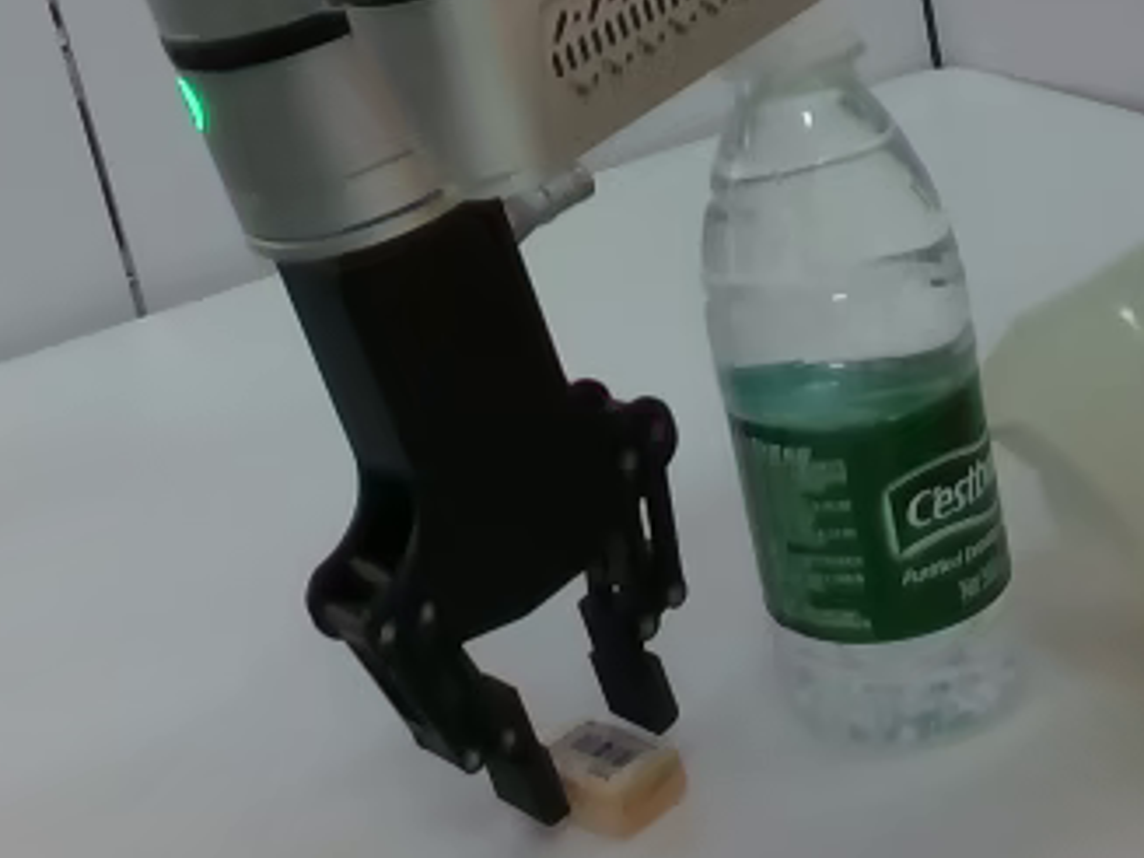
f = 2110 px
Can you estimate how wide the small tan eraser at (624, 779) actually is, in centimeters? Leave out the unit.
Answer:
2.7
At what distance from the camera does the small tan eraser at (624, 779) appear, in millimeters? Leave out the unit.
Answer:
477
